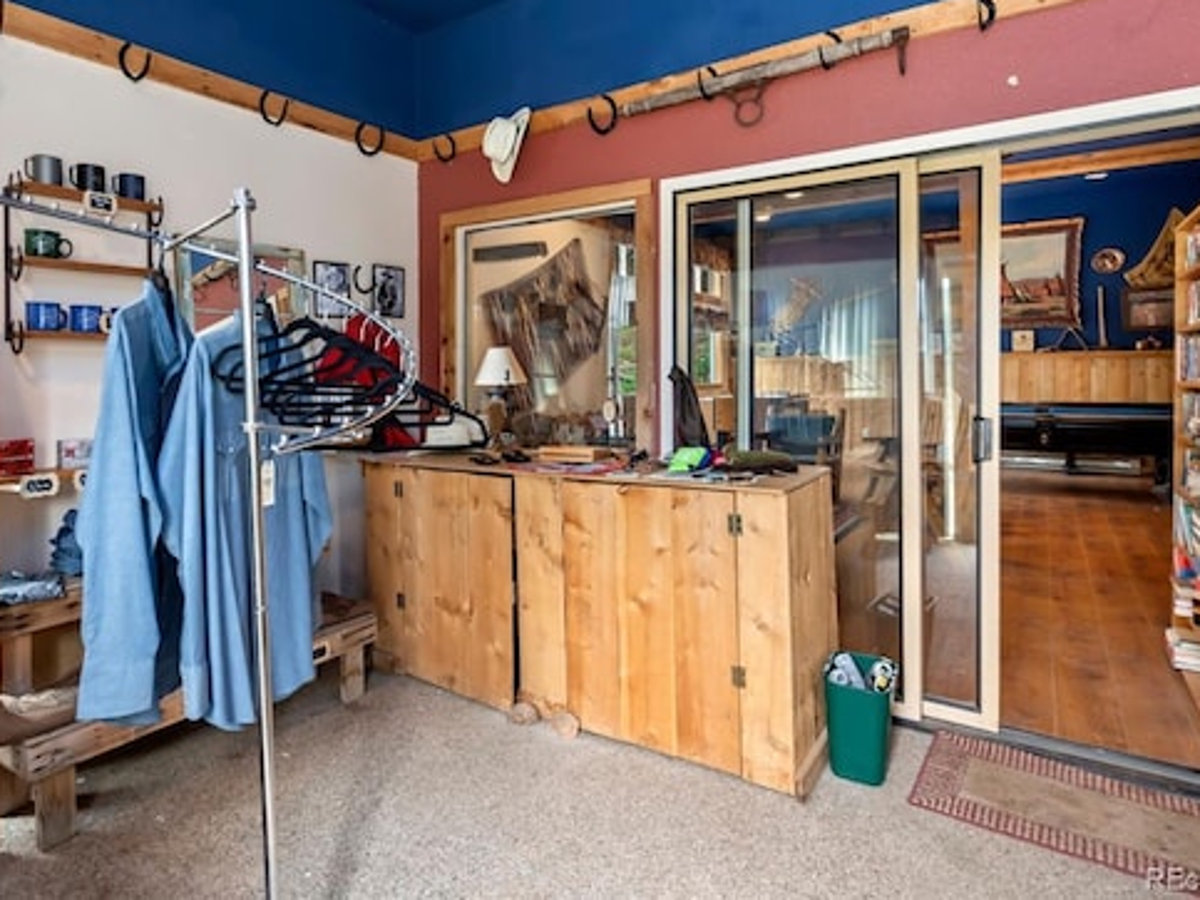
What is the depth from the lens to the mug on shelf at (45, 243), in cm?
244.9
